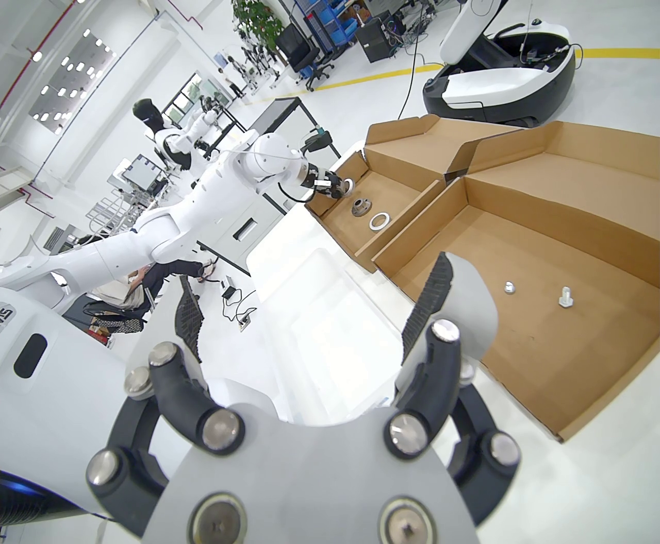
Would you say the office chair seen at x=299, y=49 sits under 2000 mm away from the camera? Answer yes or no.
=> No
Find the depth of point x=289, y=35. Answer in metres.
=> 3.579
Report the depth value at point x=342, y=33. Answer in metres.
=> 4.035
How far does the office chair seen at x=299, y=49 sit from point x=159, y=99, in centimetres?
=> 326.1
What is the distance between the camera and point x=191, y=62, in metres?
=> 4.841
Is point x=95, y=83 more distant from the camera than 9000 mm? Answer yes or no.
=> No
